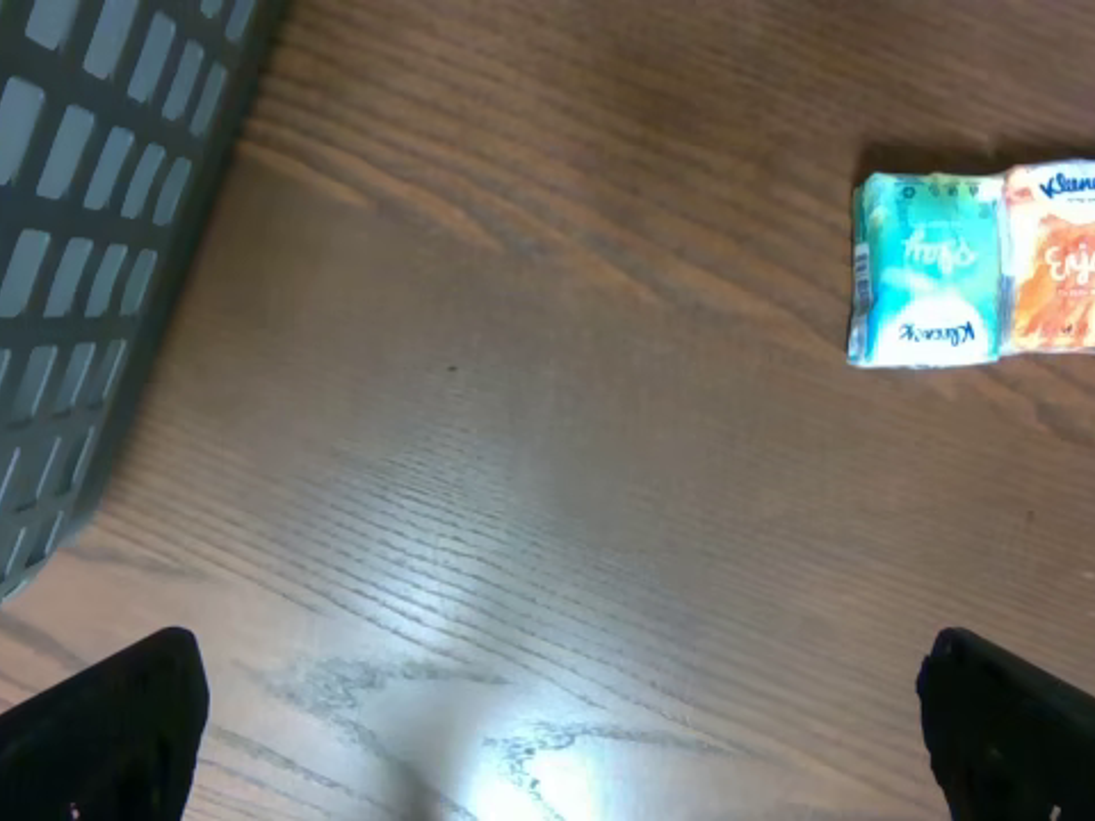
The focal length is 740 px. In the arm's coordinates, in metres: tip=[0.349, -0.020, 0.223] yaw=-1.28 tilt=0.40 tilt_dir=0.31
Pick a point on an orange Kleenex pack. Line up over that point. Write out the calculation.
Orange Kleenex pack: at (1075, 201)
Spot straight below the gripper: (559, 458)
Gap right in the image ≈ 0.197 m
Gap up in the image ≈ 0.106 m
Image right, in the arm's axes = (cos(yaw), sin(yaw)) = (cos(-1.28), sin(-1.28)) = (0.287, -0.958)
Image up, in the arm's axes = (-sin(yaw), cos(yaw)) = (0.958, 0.287)
Move = gap right · image right + gap up · image up = 0.197 · (0.287, -0.958) + 0.106 · (0.958, 0.287) = (0.158, -0.158) m
Target = tip + move = (0.349, -0.020) + (0.158, -0.158) = (0.507, -0.178) m
Length of the move = √(0.158² + (-0.158)²) = 0.223 m
Already lined up (within 0.02 m)? 0.223 ≥ 0.02, so no
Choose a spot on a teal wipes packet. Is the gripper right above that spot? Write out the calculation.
Teal wipes packet: at (927, 217)
Spot straight below the gripper: (559, 458)
Gap right in the image ≈ 0.140 m
Gap up in the image ≈ 0.099 m
Image right, in the arm's axes = (cos(yaw), sin(yaw)) = (cos(-1.28), sin(-1.28)) = (0.287, -0.958)
Image up, in the arm's axes = (-sin(yaw), cos(yaw)) = (0.958, 0.287)
Move = gap right · image right + gap up · image up = 0.140 · (0.287, -0.958) + 0.099 · (0.958, 0.287) = (0.135, -0.106) m
Target = tip + move = (0.349, -0.020) + (0.135, -0.106) = (0.484, -0.126) m
Length of the move = √(0.135² + (-0.106)²) = 0.172 m
Lined up (within 0.02 m)? 0.172 ≥ 0.02, so no
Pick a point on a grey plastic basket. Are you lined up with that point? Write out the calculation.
Grey plastic basket: at (30, 117)
Spot straight below the gripper: (559, 458)
Gap right in the image ≈ -0.133 m
Gap up in the image ≈ 0.101 m
Image right, in the arm's axes = (cos(yaw), sin(yaw)) = (cos(-1.28), sin(-1.28)) = (0.287, -0.958)
Image up, in the arm's axes = (-sin(yaw), cos(yaw)) = (0.958, 0.287)
Move = gap right · image right + gap up · image up = -0.133 · (0.287, -0.958) + 0.101 · (0.958, 0.287) = (0.059, 0.156) m
Target = tip + move = (0.349, -0.020) + (0.059, 0.156) = (0.408, 0.136) m
Length of the move = √(0.059² + 0.156²) = 0.167 m
Lined up (within 0.02 m)? 0.167 ≥ 0.02, so no
